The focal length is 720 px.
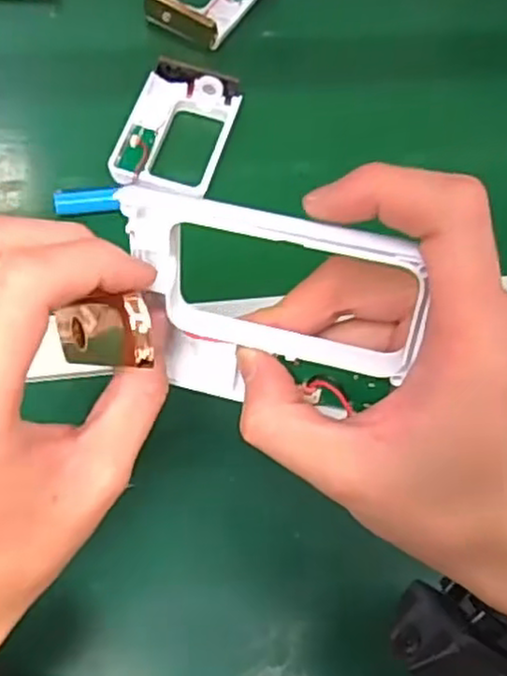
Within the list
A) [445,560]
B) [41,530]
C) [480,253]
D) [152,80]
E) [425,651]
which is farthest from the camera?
[152,80]

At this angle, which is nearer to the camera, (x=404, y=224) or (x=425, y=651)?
(x=404, y=224)

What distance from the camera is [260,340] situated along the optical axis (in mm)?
224

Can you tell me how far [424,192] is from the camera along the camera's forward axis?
0.18 m

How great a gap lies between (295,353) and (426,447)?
1.92 inches

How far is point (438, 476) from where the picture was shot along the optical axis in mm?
202

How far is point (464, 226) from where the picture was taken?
0.582 ft

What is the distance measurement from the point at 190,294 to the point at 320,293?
5.47 inches

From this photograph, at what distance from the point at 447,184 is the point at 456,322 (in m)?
0.03

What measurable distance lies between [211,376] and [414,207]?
9.2 centimetres

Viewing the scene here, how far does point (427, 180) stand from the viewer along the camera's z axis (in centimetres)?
18.1

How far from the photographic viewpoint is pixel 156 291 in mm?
220

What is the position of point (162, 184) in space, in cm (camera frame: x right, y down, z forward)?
(-6.1, -10.1, 48.1)

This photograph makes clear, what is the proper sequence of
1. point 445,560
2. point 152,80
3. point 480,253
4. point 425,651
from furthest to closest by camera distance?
point 152,80 > point 425,651 > point 445,560 > point 480,253

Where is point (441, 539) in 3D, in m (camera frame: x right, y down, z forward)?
(0.057, 0.062, 0.218)

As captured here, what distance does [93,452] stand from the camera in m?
0.21

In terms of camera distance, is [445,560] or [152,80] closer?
[445,560]

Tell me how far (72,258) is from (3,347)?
0.095 feet

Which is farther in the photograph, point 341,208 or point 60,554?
point 60,554

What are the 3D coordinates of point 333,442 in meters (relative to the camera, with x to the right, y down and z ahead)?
(0.023, 0.030, 0.206)

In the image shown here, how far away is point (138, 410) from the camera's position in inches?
8.47

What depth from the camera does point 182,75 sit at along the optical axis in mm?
517

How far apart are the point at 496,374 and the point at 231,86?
0.39 m
